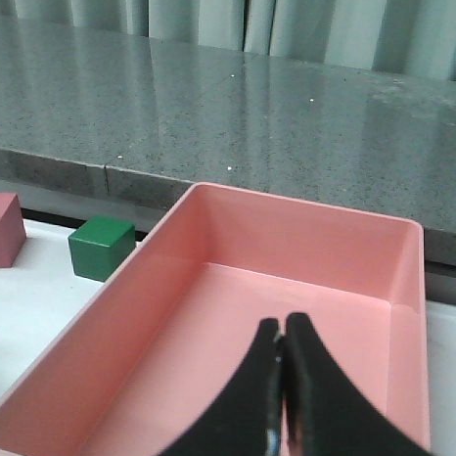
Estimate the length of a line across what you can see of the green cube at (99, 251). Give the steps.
True size ≈ 6.8 cm
Opposite edges: (93, 279), (107, 217)
Apparent size = √((107 - 93)² + (279 - 217)²) = 64 px
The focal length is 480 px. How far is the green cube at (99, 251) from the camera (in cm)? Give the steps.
Distance = focal length · true size / apparent size = 480 · 6.8 / 64 = 51.0 cm
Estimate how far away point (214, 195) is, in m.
0.506
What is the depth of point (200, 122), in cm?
68.4
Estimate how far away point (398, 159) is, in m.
0.641
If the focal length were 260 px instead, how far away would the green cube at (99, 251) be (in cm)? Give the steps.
Distance = focal length · true size / apparent size = 260 · 6.8 / 64 = 27.6 cm
